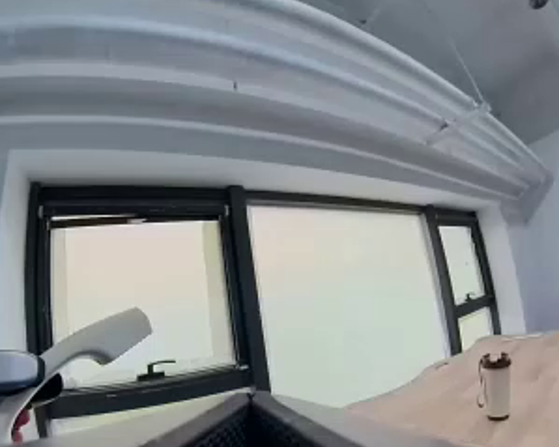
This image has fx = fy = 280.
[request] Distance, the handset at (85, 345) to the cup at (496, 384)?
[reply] Looks like 0.94 m.
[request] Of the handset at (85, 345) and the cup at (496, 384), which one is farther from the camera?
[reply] the cup
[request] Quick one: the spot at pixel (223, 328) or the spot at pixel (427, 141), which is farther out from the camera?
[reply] The spot at pixel (427, 141), it's more distant.
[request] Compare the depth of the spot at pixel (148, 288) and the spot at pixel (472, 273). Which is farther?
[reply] The spot at pixel (472, 273), it's more distant.
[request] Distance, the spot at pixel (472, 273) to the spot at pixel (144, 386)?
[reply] Best guess: 2.79 m.
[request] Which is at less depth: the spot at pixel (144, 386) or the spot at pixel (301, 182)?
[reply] The spot at pixel (144, 386).
